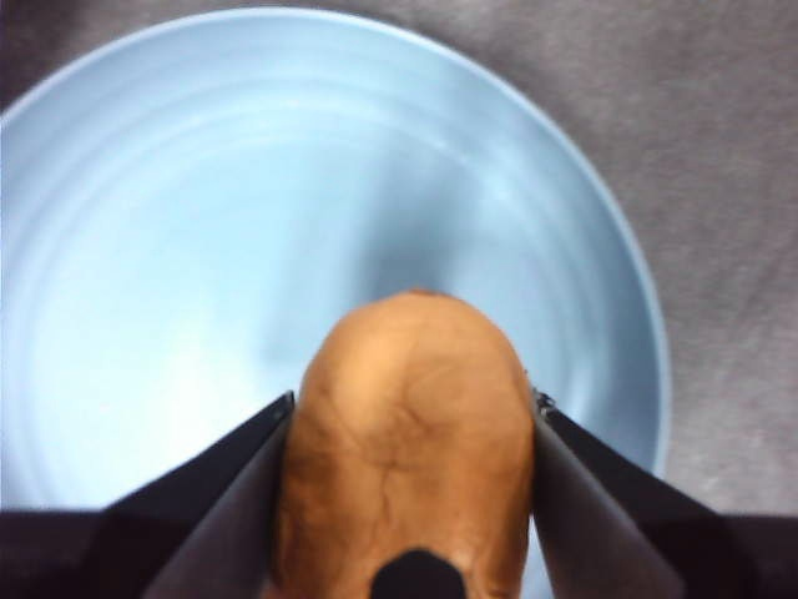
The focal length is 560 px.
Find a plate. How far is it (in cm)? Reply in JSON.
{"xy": [231, 177], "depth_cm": 15.6}
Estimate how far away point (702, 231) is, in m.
0.168
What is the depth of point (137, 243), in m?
0.158
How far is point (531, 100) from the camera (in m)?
0.164
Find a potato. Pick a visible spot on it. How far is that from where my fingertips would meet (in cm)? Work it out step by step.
Where the fingertips would meet: at (408, 406), depth ≈ 13.4 cm
Potato: at (408, 446), depth ≈ 9.1 cm
Ahead = object depth - fingertip depth = 9.1 - 13.4 = -4.3 cm
Right of the fingertips ≈ 0.0 cm
Down from the fingertips ≈ -0.2 cm
Straight-line distance = √(ahead² + right² + down²) = √((-4.3)² + 0.0² + (-0.2)²) = 4.3 cm
